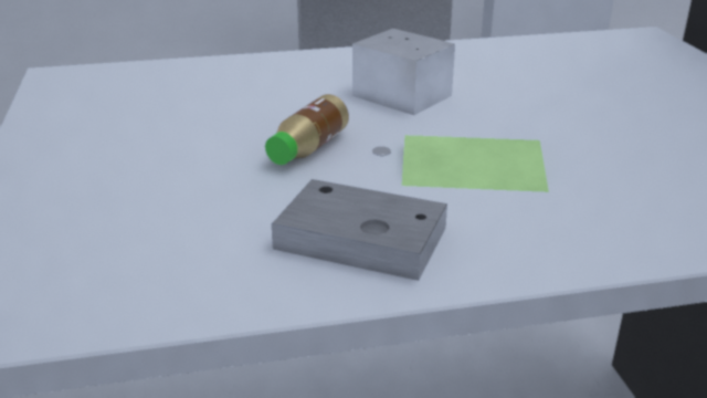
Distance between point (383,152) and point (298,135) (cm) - 9 cm
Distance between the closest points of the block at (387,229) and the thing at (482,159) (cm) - 6 cm
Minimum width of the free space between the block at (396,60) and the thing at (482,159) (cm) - 9 cm
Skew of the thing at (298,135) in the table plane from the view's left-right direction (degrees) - 62°
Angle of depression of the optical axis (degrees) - 30°
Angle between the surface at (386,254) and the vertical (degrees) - 0°
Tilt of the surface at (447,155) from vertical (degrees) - 80°
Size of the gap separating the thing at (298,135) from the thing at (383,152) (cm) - 4 cm
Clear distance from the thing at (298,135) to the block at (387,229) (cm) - 6 cm
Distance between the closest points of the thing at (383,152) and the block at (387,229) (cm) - 11 cm
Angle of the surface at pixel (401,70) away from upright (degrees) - 0°
